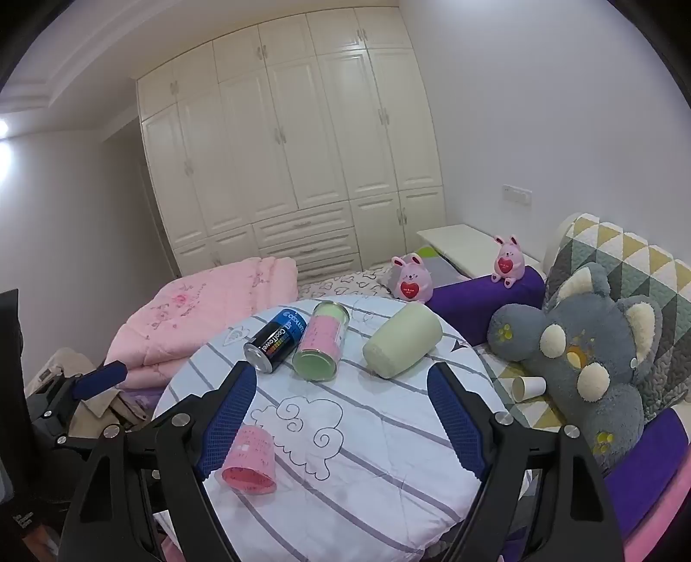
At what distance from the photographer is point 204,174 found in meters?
1.74

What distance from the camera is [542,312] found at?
2.067ft

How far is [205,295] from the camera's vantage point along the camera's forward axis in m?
1.23

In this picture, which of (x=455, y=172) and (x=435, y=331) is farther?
(x=455, y=172)

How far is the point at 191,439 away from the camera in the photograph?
0.06 meters

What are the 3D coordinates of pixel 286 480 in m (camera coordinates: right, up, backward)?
(-0.061, -0.205, -0.243)

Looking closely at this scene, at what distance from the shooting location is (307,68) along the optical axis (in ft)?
4.71

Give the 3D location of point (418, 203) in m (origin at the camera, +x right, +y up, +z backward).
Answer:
(0.621, 0.740, -1.978)

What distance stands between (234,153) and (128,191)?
6.149 ft

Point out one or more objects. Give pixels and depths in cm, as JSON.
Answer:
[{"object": "pink cup", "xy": [251, 459], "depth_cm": 22.0}]

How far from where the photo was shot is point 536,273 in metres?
0.75

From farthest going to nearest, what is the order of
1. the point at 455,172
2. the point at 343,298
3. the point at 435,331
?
the point at 455,172 → the point at 343,298 → the point at 435,331

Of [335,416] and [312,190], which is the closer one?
[335,416]

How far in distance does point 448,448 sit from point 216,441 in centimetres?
25.9

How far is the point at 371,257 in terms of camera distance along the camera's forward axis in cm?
214.6

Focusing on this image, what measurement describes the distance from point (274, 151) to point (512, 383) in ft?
6.51

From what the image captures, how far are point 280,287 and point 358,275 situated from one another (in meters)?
0.55

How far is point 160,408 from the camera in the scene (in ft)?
1.21
